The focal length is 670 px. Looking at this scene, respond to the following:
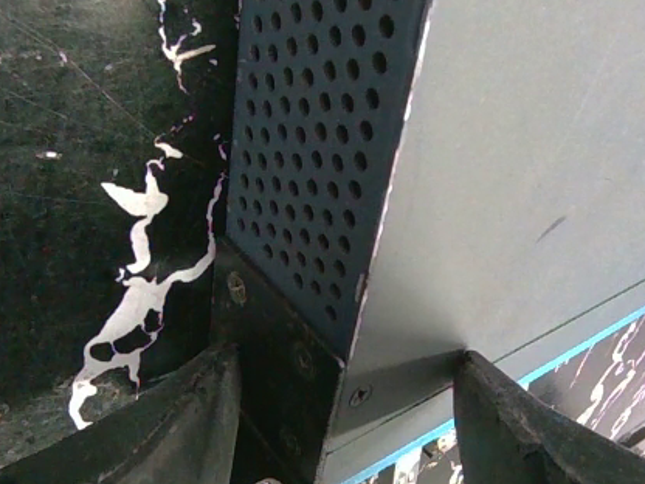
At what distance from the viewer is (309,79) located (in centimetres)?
10.7

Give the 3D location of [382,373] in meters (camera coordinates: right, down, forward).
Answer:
(0.012, 0.025, 0.127)

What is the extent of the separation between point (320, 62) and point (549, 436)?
0.207 ft

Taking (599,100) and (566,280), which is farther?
(566,280)

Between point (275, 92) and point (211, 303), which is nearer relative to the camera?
point (275, 92)

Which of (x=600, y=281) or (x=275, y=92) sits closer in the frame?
(x=275, y=92)

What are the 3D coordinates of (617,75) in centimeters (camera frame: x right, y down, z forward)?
(5.4, -3.0, 12.0)

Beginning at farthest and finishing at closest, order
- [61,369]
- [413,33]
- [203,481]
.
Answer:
1. [61,369]
2. [203,481]
3. [413,33]

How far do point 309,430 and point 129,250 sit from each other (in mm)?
50

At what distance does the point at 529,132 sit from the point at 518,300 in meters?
0.048

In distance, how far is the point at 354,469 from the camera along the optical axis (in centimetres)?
14.5

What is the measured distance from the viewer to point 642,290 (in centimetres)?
20.2

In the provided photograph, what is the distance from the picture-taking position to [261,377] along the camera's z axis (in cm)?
14.2

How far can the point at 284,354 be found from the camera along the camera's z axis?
0.436ft

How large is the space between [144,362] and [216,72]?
0.067m

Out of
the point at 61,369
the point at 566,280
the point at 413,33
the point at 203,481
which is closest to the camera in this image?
the point at 413,33

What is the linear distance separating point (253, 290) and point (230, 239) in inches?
0.46

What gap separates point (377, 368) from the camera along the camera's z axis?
0.412ft

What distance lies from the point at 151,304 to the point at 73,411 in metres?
0.030

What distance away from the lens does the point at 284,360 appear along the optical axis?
0.134 metres

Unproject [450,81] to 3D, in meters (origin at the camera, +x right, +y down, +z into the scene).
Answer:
(0.018, -0.022, 0.094)

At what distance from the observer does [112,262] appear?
13.0 centimetres

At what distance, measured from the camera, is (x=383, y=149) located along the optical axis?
9.6cm
